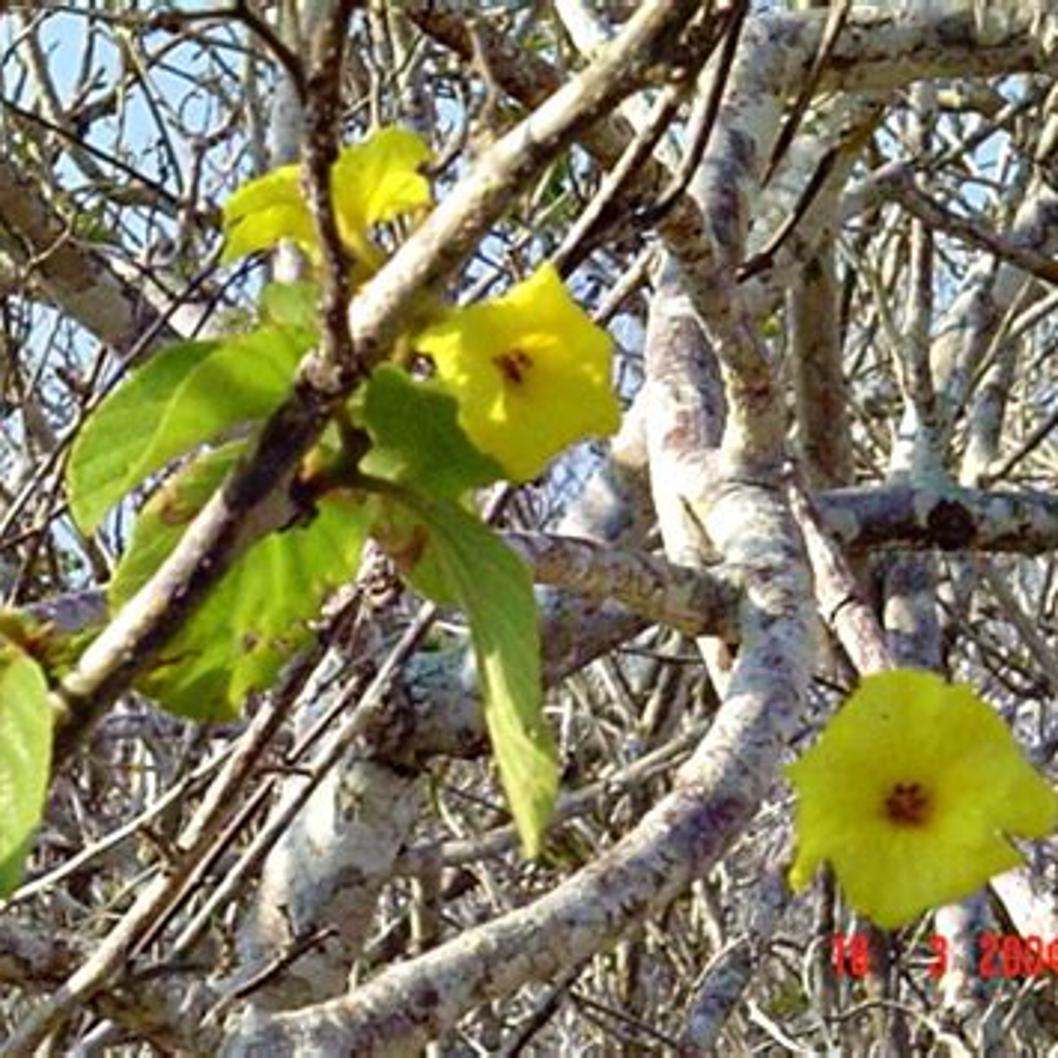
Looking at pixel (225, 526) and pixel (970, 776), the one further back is pixel (970, 776).
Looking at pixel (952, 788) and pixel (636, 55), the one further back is pixel (952, 788).
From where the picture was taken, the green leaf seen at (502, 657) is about 69 cm away.
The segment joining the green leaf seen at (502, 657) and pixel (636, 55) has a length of 13 cm.
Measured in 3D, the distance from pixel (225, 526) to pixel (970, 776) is 29 cm.
